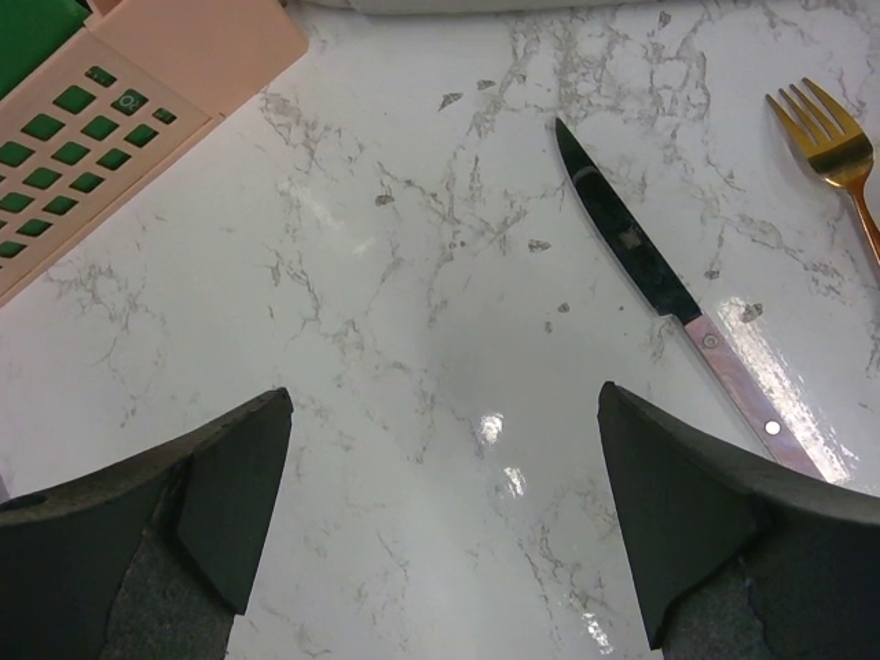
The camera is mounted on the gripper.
Compared with the jaws, the fork is off to the right.
Centering the tool tip on the organizer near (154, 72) calls for a sideways translation of 13.9 cm left.
Centering the tool tip on the knife calls for a sideways translation of 9.5 cm right.
The approach-axis offset between the TCP and the organizer is 17.9 cm.
The forward distance from the fingertips along the approach axis to the fork is 13.5 cm.
